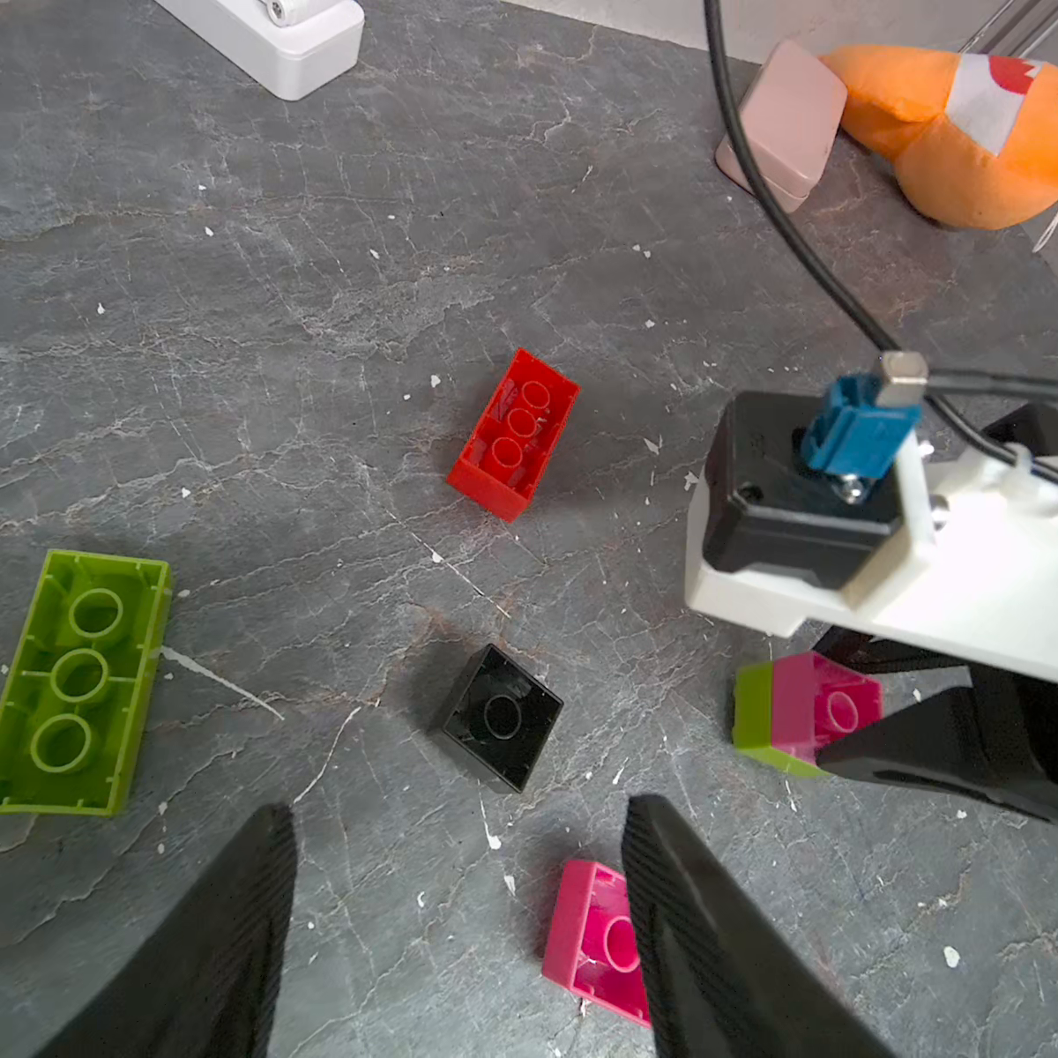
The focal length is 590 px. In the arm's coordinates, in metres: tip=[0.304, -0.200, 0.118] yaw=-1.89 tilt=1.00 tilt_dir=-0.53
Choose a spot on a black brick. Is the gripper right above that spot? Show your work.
Black brick: at (498, 716)
Where the gripper would land: (357, 844)
Error right in the image ≈ 0.040 m
Error up in the image ≈ 0.034 m
Image right, in the arm's axes = (cos(yaw), sin(yaw)) = (cos(-1.89), sin(-1.89)) = (-0.314, -0.949)
Image up, in the arm's axes = (-sin(yaw), cos(yaw)) = (0.949, -0.314)
Move = error right * image right + error up * image up = 0.040 * (-0.314, -0.949) + 0.034 * (0.949, -0.314) = (0.020, -0.049) m
Goal = tip + move = (0.304, -0.200) + (0.020, -0.049) = (0.324, -0.249) m
Length of the move = sqrt(0.020^2 + (-0.049)^2) = 0.053 m
Lined up (within 0.02 m)? 0.053 >= 0.02, so no
